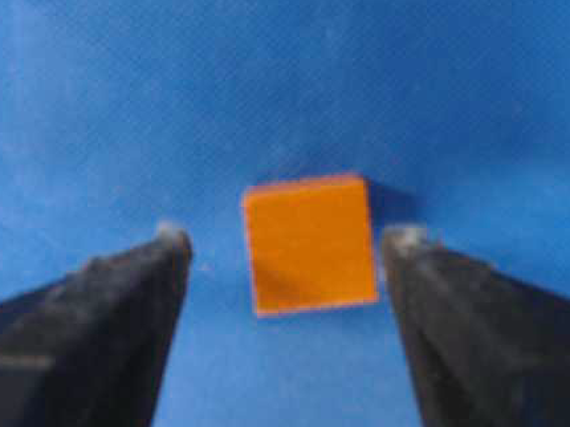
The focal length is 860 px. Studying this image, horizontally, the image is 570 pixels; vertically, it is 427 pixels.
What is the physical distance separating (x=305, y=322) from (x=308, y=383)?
0.049 feet

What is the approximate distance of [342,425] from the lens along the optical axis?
207mm

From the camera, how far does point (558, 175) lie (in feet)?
0.659

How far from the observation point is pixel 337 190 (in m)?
0.174

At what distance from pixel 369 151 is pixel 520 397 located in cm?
11.7

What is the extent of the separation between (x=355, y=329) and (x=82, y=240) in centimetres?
6.8

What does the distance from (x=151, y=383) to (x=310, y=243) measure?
53 mm

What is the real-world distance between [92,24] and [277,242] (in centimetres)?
6.9

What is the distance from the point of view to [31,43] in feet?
0.650

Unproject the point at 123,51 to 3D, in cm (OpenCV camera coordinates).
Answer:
(-3.7, -3.7, 19.8)

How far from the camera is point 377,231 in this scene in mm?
202

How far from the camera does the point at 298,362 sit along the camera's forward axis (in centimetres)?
20.5

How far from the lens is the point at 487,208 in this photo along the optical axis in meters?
0.202

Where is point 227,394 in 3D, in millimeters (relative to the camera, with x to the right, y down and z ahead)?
(-14, 43, 206)

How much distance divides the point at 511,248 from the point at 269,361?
0.063m

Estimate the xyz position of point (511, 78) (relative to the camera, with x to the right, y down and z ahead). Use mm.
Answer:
(52, -31, 199)

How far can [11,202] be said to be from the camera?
7.93 inches

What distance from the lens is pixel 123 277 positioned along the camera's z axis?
12.4cm
